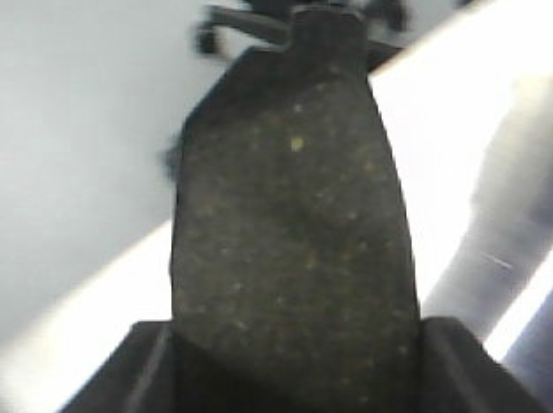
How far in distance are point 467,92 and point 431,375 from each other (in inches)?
13.90

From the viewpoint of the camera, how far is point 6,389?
1.127ft

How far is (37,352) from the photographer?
35.5 cm

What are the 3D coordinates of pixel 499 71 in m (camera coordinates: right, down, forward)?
(0.117, -0.071, 0.454)

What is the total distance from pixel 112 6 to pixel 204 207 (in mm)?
1812

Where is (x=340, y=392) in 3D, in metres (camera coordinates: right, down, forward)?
(0.008, 0.024, 0.114)

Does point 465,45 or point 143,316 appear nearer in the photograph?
point 143,316

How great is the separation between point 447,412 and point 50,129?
1565 millimetres

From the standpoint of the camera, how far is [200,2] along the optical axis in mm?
1845

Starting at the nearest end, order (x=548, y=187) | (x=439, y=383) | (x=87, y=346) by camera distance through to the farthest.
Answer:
(x=439, y=383)
(x=87, y=346)
(x=548, y=187)

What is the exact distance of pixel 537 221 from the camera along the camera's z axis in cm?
38.4

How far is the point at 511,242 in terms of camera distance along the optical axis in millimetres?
377

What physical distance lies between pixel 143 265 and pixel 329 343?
0.902 feet

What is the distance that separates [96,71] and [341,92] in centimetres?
164.5

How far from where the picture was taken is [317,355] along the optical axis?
0.114 m

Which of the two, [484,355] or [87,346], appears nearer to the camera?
[484,355]

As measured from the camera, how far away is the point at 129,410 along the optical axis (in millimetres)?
92

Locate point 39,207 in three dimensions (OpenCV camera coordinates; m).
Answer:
(-0.395, 0.001, 1.473)

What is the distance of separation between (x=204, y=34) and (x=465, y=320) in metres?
1.425

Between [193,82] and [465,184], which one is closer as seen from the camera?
[465,184]

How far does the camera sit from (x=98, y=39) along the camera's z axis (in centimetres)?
176.8

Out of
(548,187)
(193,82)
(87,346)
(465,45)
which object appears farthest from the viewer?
(193,82)

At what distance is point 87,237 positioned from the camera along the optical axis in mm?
1430
